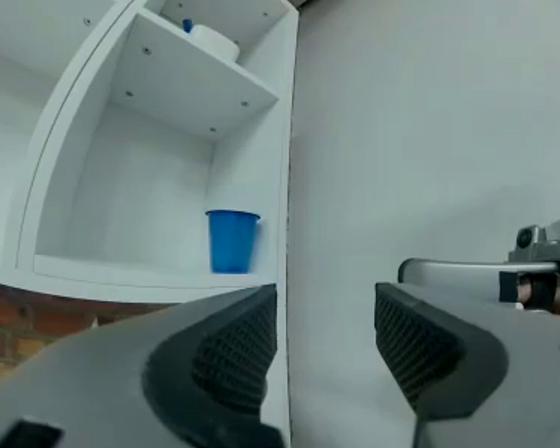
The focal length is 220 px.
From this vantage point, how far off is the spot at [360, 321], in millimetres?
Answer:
576 mm.
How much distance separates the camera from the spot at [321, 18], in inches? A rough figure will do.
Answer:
33 in.
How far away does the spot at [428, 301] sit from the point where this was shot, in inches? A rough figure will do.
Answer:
3 in.
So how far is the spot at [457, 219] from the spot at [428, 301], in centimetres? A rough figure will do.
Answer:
48 cm.
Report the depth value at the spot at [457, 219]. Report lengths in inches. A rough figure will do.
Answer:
16 in.
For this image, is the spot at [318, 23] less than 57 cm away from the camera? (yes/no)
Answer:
No.
